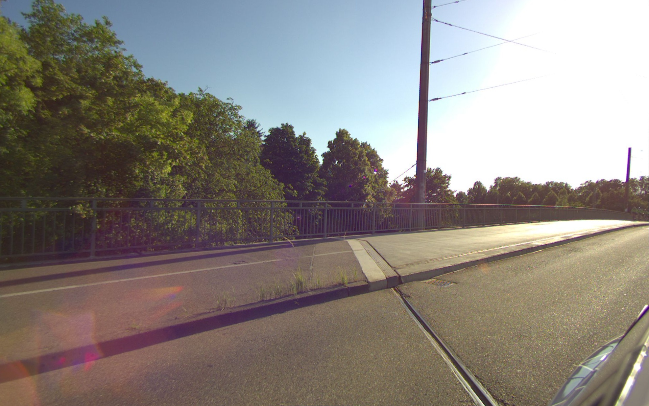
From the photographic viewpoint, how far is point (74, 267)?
609cm

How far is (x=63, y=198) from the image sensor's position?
6654 millimetres

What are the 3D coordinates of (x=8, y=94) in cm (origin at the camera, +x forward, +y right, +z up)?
(920, -854, 275)

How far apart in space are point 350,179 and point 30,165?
123 ft

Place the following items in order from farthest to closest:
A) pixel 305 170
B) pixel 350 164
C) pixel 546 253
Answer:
pixel 350 164 > pixel 305 170 > pixel 546 253

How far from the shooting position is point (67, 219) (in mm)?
6937

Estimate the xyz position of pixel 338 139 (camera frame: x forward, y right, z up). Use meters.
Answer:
(45.79, 2.47, 7.82)

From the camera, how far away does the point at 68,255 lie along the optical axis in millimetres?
7128

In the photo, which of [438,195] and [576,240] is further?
[438,195]

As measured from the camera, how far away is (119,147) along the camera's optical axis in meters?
7.77

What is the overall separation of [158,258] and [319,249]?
375cm

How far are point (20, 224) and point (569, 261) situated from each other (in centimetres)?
1306

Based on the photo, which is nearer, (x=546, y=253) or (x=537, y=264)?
(x=537, y=264)

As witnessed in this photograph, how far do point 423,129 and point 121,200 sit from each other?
1252cm

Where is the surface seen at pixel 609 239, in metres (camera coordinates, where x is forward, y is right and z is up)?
(14.65, 12.64, -1.70)

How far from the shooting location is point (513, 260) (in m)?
9.05

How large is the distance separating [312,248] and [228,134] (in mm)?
8981

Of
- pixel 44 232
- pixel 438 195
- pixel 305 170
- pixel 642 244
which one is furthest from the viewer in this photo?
pixel 438 195

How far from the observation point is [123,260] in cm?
681

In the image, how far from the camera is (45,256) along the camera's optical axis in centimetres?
679

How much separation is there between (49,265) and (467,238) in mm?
11965

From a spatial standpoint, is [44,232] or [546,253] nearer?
[44,232]

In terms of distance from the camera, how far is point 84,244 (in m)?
6.93
